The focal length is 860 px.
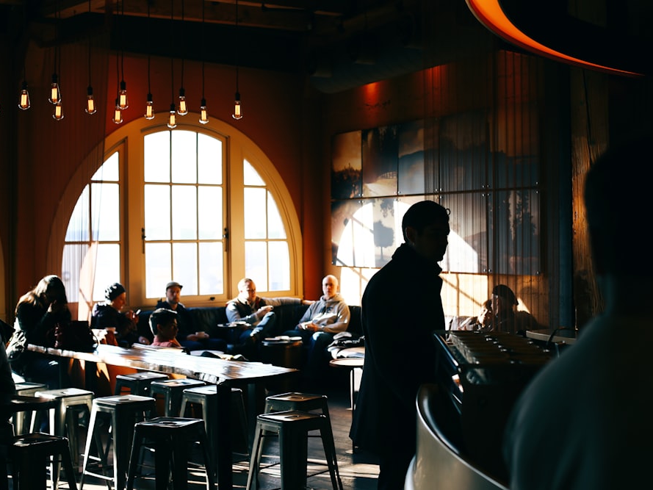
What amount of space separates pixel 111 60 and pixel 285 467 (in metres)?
7.08

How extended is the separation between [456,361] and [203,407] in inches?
155

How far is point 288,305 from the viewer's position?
37.9 ft

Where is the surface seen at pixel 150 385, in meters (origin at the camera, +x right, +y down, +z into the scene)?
(-1.34, 1.07, 6.53)

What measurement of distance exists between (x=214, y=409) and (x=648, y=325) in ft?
17.3

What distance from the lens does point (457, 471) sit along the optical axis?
194 centimetres

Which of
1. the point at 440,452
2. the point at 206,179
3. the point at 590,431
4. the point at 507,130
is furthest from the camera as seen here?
the point at 206,179

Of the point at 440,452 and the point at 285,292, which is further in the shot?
the point at 285,292

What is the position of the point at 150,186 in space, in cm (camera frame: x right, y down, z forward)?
(-226, -76, 1104)

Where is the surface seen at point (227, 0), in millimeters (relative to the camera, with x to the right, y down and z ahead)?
(-1155, -2850, 9991)

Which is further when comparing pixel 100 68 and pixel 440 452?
pixel 100 68

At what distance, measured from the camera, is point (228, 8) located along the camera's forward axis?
35.2ft

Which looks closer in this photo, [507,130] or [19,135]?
[507,130]

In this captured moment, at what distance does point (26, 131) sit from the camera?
9.83 meters

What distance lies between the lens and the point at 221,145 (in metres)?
11.7

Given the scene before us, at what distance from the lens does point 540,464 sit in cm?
107

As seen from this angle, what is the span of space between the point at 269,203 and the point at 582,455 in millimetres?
11216

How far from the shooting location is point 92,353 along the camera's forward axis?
7091 mm

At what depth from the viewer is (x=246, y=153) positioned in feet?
38.9

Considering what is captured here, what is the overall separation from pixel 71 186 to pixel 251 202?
292 cm

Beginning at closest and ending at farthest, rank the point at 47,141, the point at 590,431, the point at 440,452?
1. the point at 590,431
2. the point at 440,452
3. the point at 47,141

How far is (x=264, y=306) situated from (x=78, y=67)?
3747 mm

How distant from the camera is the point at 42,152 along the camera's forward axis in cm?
958
